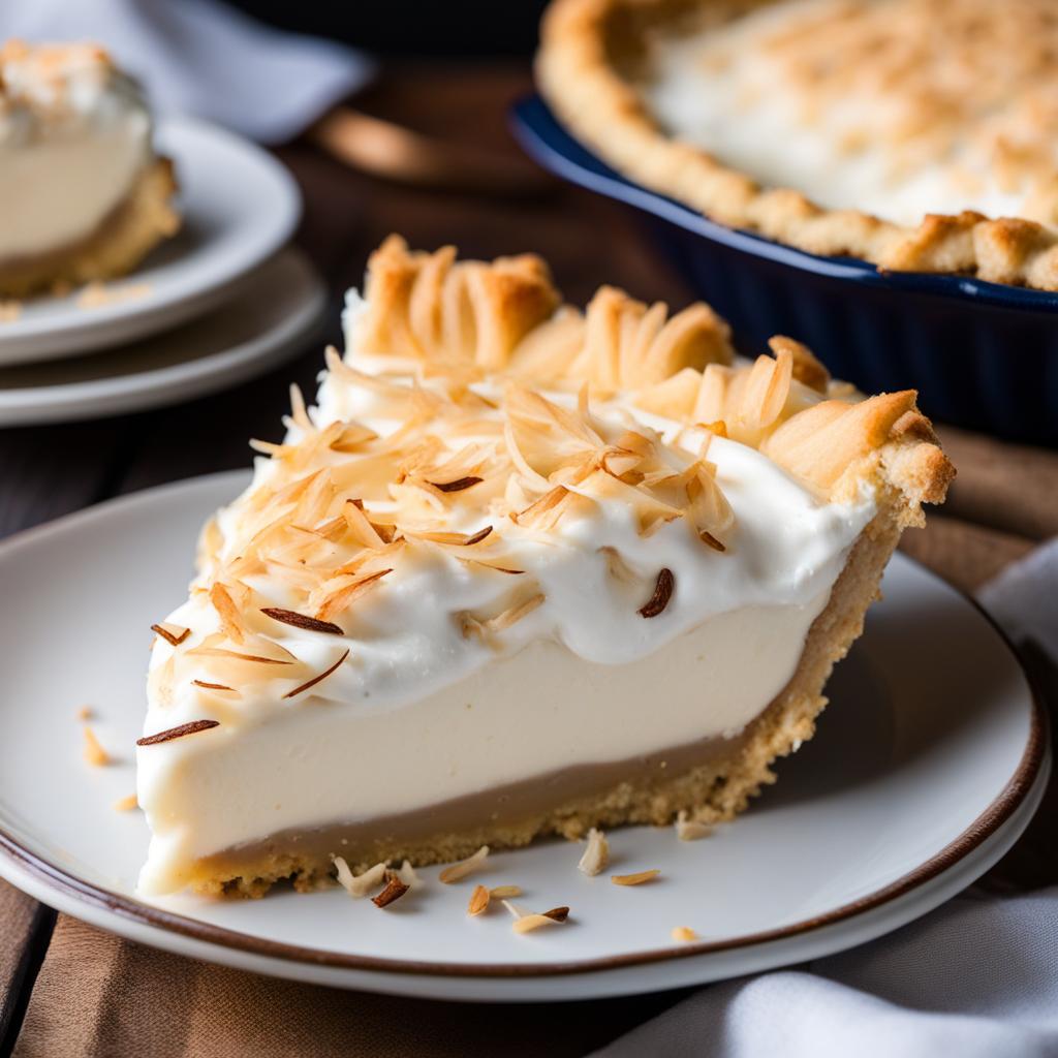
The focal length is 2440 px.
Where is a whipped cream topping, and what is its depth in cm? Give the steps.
Location: (487, 633)
Opposite edges: (137, 755), (873, 512)
Size in the image = sqrt((873 - 137)**2 + (755 - 512)**2) = 775 px
True size ~ 12.0 cm
Distance = focal length * true size / size in the image = 2440 * 12.0 / 775 = 37.8 cm
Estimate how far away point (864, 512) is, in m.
0.388
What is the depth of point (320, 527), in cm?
38.3
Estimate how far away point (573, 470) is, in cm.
38.8
